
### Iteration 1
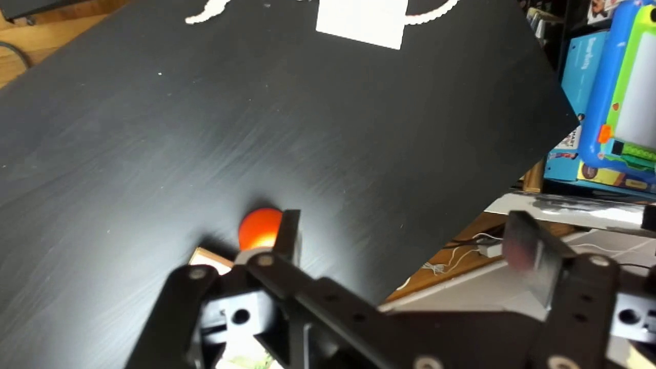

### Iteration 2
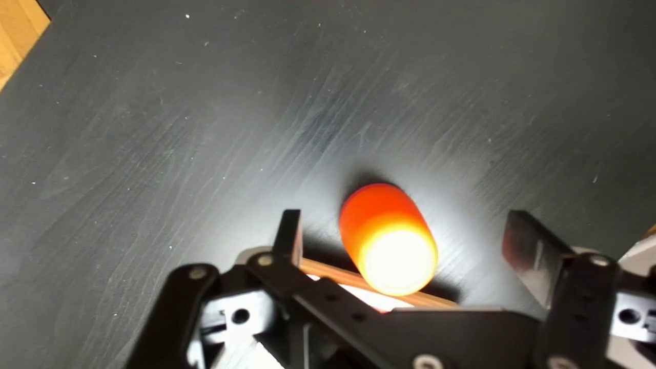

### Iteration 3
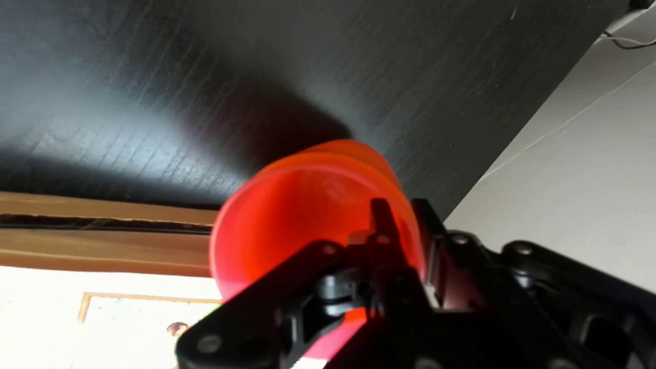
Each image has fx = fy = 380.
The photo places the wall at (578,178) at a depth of seventy-six centimetres.
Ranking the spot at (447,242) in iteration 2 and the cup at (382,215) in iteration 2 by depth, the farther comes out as the spot at (447,242) in iteration 2.
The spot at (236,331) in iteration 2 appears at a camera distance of twelve centimetres.
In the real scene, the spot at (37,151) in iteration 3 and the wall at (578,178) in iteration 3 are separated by eighty-seven centimetres, point to point.
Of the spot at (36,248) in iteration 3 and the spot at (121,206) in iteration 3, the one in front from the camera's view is the spot at (36,248) in iteration 3.
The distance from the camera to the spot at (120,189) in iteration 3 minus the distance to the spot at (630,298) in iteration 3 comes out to ten centimetres.
